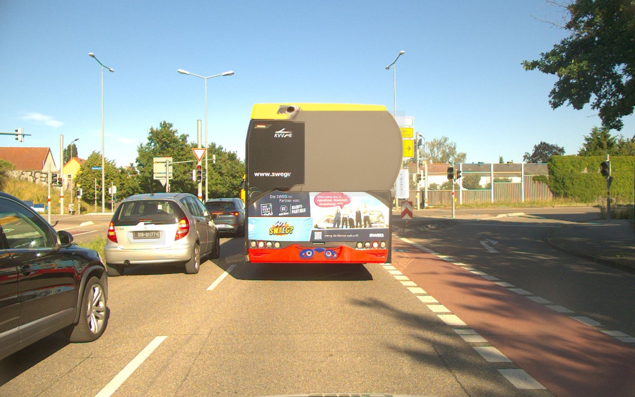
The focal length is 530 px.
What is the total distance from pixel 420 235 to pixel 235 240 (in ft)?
23.3

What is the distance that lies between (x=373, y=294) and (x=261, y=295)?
1.75 metres

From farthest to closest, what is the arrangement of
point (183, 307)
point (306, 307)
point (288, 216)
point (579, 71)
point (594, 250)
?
1. point (594, 250)
2. point (579, 71)
3. point (288, 216)
4. point (306, 307)
5. point (183, 307)

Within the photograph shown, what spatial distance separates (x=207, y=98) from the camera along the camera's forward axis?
108 ft

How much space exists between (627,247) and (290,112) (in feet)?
35.0

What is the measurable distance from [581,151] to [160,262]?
237 ft

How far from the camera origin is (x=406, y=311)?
7.21 metres

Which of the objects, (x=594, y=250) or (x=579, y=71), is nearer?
(x=579, y=71)

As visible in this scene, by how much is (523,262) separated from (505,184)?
184 feet

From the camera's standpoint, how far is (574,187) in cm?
6487

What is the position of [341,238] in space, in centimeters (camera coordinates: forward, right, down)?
(902, 31, 70)

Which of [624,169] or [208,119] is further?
[624,169]

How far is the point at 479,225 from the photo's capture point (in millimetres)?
26271

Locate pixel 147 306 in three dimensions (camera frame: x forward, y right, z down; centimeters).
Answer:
(753, -247, 150)

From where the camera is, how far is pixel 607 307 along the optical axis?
7.62 meters

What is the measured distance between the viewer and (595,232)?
780 inches

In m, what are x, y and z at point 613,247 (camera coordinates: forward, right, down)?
(14.78, 8.06, 1.37)

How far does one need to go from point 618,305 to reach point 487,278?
2.58 metres

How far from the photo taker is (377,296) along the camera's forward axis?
8.23 metres

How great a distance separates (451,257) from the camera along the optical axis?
1363 centimetres

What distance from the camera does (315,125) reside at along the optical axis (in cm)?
900

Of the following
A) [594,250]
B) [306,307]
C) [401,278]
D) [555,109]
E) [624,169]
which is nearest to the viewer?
[306,307]

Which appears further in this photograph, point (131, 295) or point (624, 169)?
point (624, 169)
